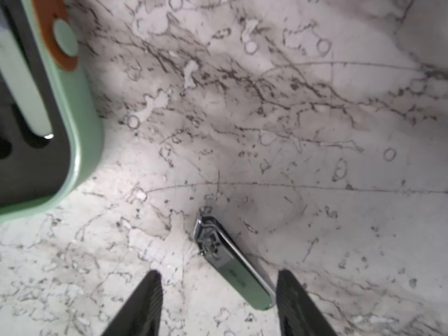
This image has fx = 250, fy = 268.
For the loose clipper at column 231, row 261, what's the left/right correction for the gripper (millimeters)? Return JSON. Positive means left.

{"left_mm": -4}

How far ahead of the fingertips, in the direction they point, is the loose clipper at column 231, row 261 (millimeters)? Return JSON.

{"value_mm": 16}

